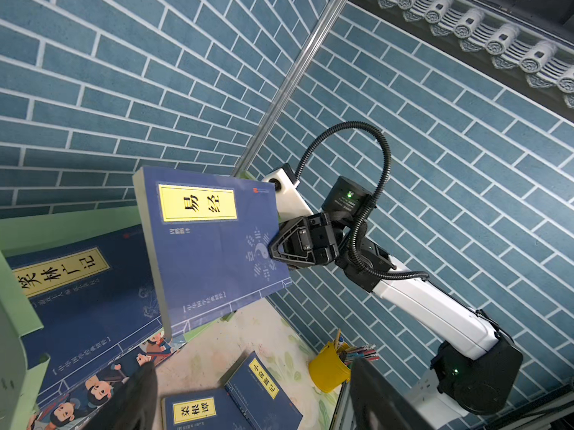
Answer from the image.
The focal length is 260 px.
A card covers exactly one half of the image, right or left. Which half must it be if the navy book near (87, 280) is showing?
right

Does a tool sliding straight from the navy book near (87, 280) to the yellow label near (187, 204) move toward the image's right edge?
yes

Using screen coordinates where y increases downward, is the dy needed to move a cursor from the yellow label near (187, 204) to the navy book near (87, 280) positive or negative?
positive

